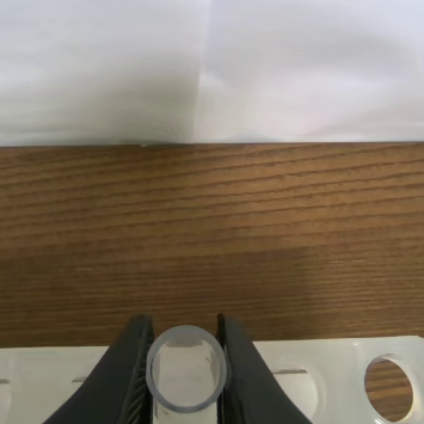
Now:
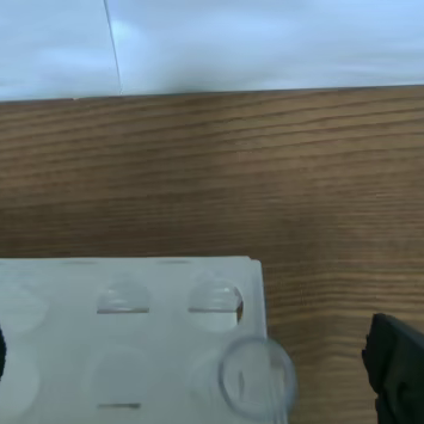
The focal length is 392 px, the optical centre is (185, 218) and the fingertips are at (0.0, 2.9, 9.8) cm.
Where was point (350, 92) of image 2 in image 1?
[423, 147]
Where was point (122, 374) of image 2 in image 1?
out of view
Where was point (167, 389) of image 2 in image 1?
out of view
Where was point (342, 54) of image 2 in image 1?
out of view
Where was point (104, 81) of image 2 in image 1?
[176, 129]
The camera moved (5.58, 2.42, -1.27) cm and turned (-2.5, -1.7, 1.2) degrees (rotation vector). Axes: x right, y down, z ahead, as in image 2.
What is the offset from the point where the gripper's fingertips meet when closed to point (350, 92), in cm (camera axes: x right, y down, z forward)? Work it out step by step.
Same point in image 1: (423, 147)
Lens distortion: small
Without the rotation = (423, 147) rotated by (2.5, 1.7, -1.2) degrees = (440, 122)
Disparity in x = 440 - 350 = 90 px
Pixels from centre = 440 - 185 = 255 px
Depth = (focal length * move right - pixels from centre * move ahead) / disparity = (392 * 5.58 - 255 * (-1.27)) / 90 = (2187.36 - (-323.85)) / 90 = 2511.21 / 90 = 27.9 cm
Right of the camera: about 11.9 cm
Down from the camera: about -9.1 cm
From the fingertips = (right, down, depth) - fingertips = (11.9, -9.1, 27.9) - (0.0, 2.9, 9.8) = (11.9, -12.0, 18.1) cm
Is that point where the fingertips would close? no
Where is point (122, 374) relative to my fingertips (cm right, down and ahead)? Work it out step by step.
Same point in image 1: out of view, so can't triangulate
Depth by eye: about 11.9 cm
Right of the camera = (x - centre x) * depth / focal length = (122 - 185) * 11.9 / 392 = -1.9 cm
Down from the camera = (y - centre y) * depth / focal length = (374 - 218) * 11.9 / 392 = 4.7 cm
From the fingertips = (right, down, depth) - fingertips = (-1.9, 4.7, 11.9) - (0.0, 2.9, 9.8) = (-1.9, 1.8, 2.1) cm
Is that point where the fingertips would close? no
